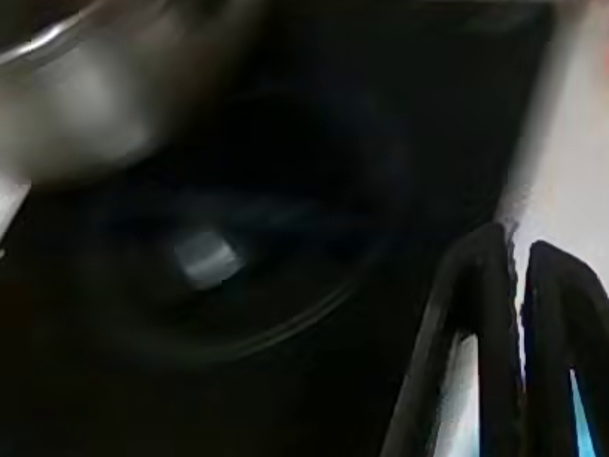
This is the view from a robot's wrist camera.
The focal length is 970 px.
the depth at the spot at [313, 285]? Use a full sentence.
Along the camera's viewing axis, the spot at [313, 285] is 51.2 cm out.

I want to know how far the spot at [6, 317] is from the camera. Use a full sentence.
The camera is separated from the spot at [6, 317] by 56.8 cm.

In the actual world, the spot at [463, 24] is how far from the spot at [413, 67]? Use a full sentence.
A string stretched from the spot at [463, 24] to the spot at [413, 67] would measure 4.2 cm.

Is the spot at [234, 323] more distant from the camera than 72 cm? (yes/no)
No

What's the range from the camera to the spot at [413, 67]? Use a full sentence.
The photo places the spot at [413, 67] at a depth of 57.6 cm.

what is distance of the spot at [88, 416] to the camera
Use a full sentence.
The camera's distance to the spot at [88, 416] comes out to 51.0 cm.

